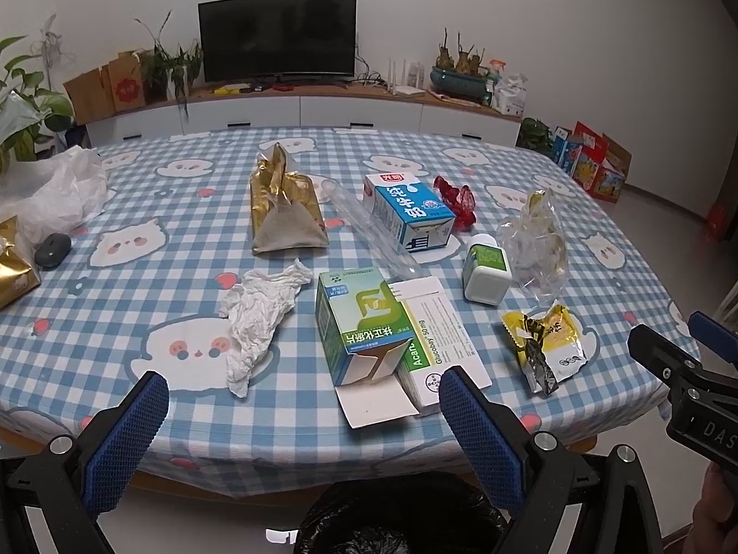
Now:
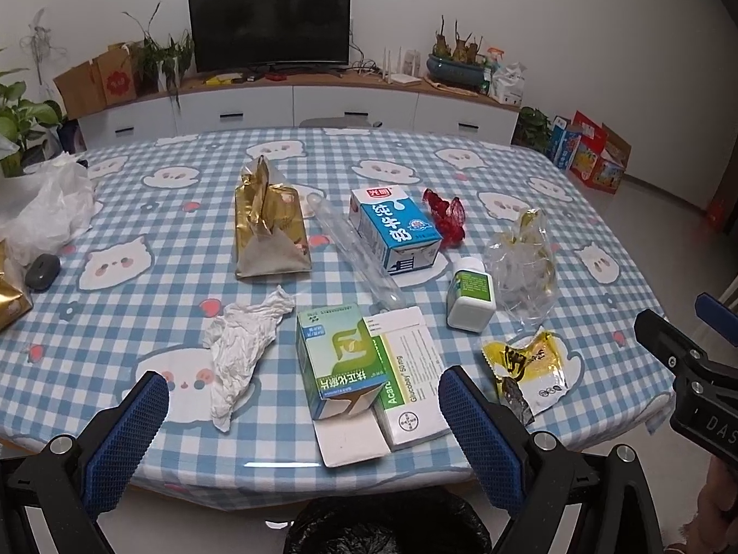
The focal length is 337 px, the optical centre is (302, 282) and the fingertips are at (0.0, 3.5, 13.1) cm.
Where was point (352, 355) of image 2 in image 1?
[376, 312]
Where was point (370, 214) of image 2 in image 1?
[385, 195]
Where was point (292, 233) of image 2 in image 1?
[309, 211]
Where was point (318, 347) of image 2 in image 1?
[342, 305]
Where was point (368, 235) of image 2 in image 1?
[382, 216]
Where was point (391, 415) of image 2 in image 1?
[417, 377]
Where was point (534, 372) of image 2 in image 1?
[553, 343]
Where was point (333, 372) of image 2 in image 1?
[358, 327]
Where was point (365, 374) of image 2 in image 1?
[392, 330]
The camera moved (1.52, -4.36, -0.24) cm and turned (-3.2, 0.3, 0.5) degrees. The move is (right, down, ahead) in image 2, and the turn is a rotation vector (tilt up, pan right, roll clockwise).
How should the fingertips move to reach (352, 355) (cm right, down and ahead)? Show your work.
In image 1: (376, 312)
Lens distortion: small
Without the rotation = (376, 312) rotated by (3.2, -0.3, -0.5) degrees = (374, 292)
Disparity in y = 292 - 355 = -63 px
Pixels from centre = 292 - 282 = 10 px
Depth = (focal length * move down - pixels from centre * move ahead) / disparity = (337 * (-4.36) - 10 * (-0.24)) / (-63) = (-1469.32 - (-2.4)) / (-63) = -1466.92 / (-63) = 23.3 cm
Right of the camera ~ 3.5 cm
Down from the camera ~ 5.2 cm
From the fingertips = (right, down, depth) - fingertips = (3.5, 5.2, 23.3) - (0.0, 3.5, 13.1) = (3.5, 1.7, 10.2) cm
Between the fingers? no
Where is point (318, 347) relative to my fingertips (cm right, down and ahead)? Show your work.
In image 1: (342, 305)
Lens distortion: small
Without the rotation = (342, 305) rotated by (3.2, -0.3, -0.5) degrees = (340, 286)
Disparity in y = 286 - 347 = -61 px
Pixels from centre = 286 - 282 = 4 px
Depth = (focal length * move down - pixels from centre * move ahead) / disparity = (337 * (-4.36) - 4 * (-0.24)) / (-61) = (-1469.32 - (-0.96)) / (-61) = -1468.36 / (-61) = 24.1 cm
Right of the camera = (x - centre x) * depth / focal length = (318 - 302) * 24.1 / 337 = 1.1 cm
Down from the camera = (y - centre y) * depth / focal length = (347 - 282) * 24.1 / 337 = 4.6 cm
From the fingertips = (right, down, depth) - fingertips = (1.1, 4.6, 24.1) - (0.0, 3.5, 13.1) = (1.1, 1.1, 11.0) cm
Between the fingers? no
